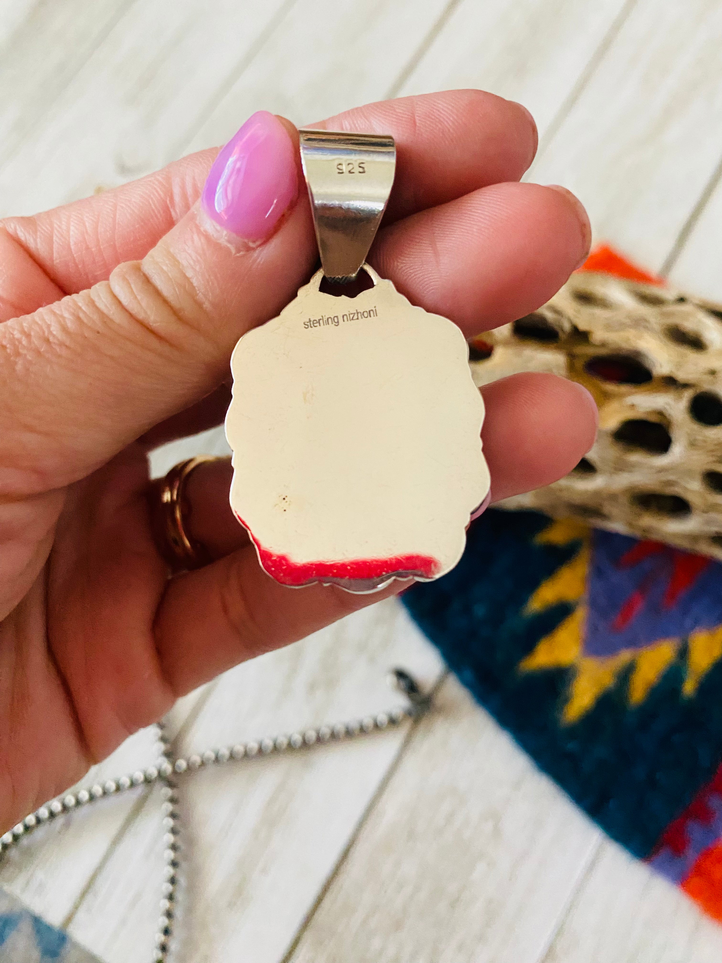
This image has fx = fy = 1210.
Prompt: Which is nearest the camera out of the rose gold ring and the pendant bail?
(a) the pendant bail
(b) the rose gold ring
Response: (a) the pendant bail

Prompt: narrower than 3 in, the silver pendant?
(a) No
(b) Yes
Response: (b) Yes

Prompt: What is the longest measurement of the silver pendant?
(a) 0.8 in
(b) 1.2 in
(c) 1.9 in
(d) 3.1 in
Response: (c) 1.9 in

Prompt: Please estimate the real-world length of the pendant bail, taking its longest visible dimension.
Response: 0.6 in.

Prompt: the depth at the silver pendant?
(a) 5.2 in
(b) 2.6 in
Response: (a) 5.2 in

